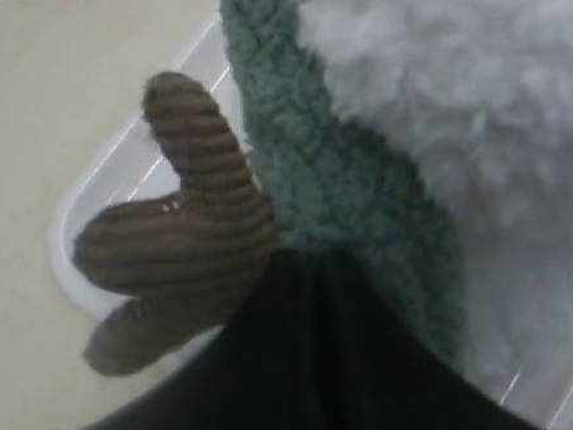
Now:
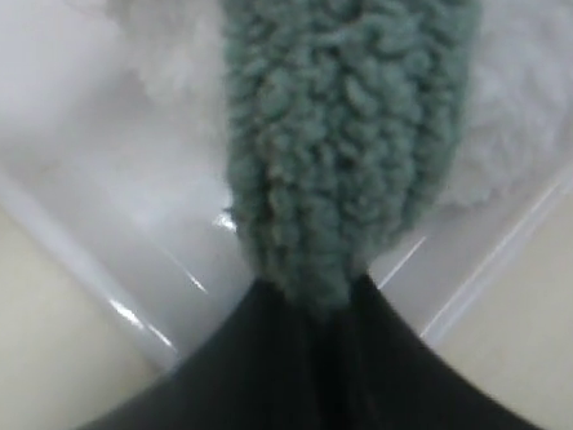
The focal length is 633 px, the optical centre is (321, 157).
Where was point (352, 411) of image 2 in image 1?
on the gripper
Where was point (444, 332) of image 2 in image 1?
out of view
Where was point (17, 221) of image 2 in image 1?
hidden
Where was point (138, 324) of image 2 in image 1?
out of view
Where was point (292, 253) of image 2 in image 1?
moved
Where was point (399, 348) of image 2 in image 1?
on the gripper
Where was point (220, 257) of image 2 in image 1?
hidden
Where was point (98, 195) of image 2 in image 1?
hidden
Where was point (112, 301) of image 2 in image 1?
out of view
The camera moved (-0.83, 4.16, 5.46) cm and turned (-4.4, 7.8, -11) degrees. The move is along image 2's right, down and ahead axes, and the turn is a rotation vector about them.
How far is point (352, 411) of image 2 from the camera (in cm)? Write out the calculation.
Same point in image 1: it moves with the camera, so can't triangulate
Depth ≈ 6.8 cm
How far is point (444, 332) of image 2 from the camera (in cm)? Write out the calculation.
Same point in image 1: out of view, so can't triangulate
Depth ≈ 19.3 cm
